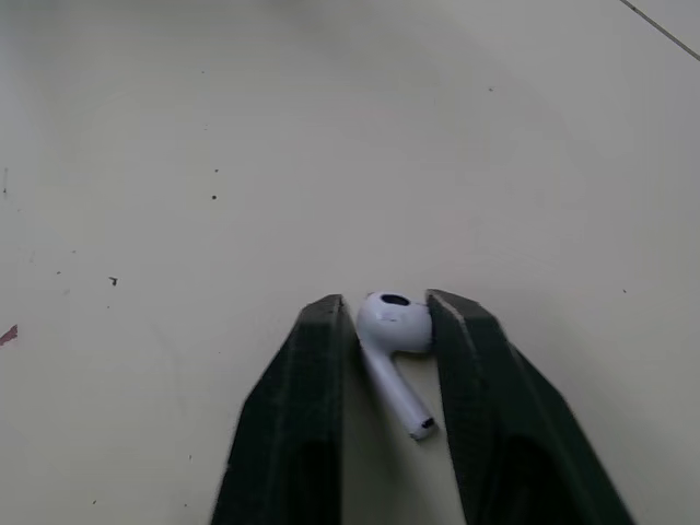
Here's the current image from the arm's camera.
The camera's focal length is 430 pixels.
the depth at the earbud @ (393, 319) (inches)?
3.6
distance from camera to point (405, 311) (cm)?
9.2
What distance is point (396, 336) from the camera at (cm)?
9.0
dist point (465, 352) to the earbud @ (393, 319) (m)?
0.022
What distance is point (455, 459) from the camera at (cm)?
7.4
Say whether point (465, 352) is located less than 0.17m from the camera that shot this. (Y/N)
Y
